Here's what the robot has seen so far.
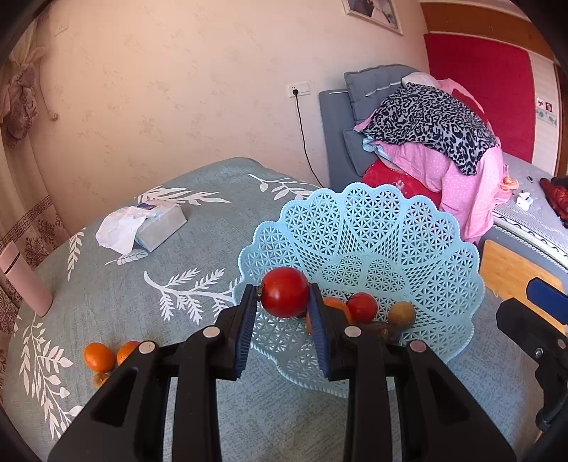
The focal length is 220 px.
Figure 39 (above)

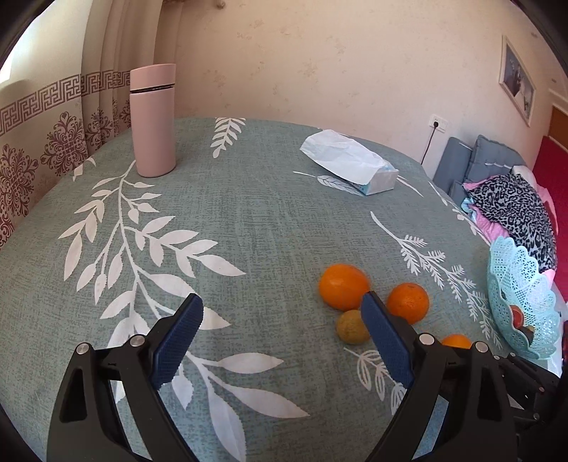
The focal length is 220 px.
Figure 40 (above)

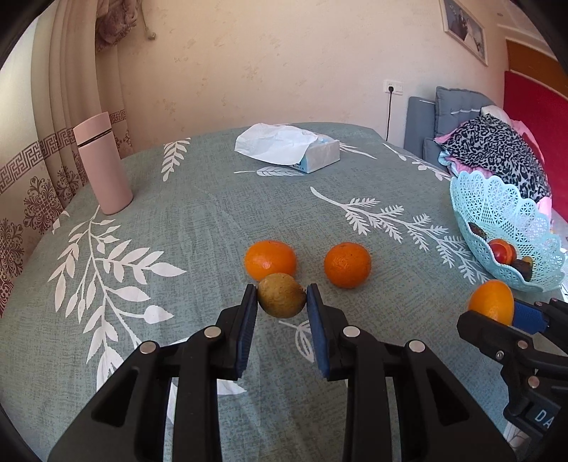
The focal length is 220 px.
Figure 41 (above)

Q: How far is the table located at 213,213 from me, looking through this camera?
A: 0.257 m
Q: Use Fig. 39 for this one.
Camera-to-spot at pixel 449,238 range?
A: 0.167 m
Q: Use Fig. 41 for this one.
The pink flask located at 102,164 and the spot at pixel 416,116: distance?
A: 1.685 m
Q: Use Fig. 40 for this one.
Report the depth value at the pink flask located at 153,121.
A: 0.220 m
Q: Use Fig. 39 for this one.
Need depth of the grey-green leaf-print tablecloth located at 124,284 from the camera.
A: 0.261 m
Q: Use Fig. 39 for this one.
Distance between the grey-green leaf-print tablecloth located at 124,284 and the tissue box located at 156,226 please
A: 0.108 m
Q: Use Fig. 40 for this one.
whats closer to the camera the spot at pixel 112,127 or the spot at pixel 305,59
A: the spot at pixel 112,127
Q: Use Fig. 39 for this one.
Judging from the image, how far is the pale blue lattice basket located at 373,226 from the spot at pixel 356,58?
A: 1.847 m
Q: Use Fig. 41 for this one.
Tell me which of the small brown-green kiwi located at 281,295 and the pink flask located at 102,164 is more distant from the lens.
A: the pink flask
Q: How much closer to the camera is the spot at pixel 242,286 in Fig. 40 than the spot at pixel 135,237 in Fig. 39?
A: 0.122 m
